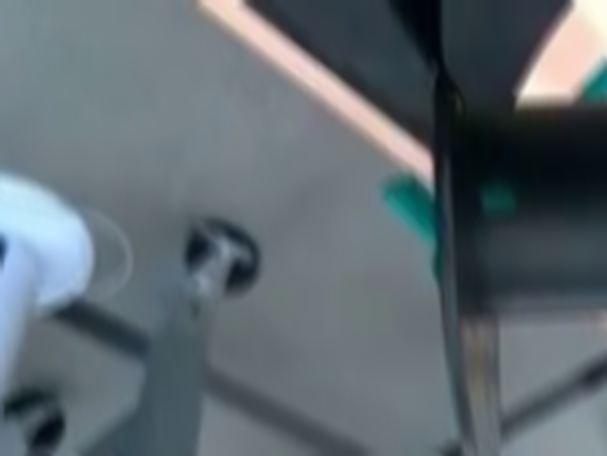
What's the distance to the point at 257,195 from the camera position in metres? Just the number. 1.66
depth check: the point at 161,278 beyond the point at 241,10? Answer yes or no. yes
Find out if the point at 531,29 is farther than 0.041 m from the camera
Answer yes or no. yes
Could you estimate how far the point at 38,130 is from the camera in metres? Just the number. 1.61
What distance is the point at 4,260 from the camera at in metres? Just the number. 1.68
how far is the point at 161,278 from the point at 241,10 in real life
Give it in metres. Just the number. 1.33
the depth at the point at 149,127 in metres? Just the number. 1.59
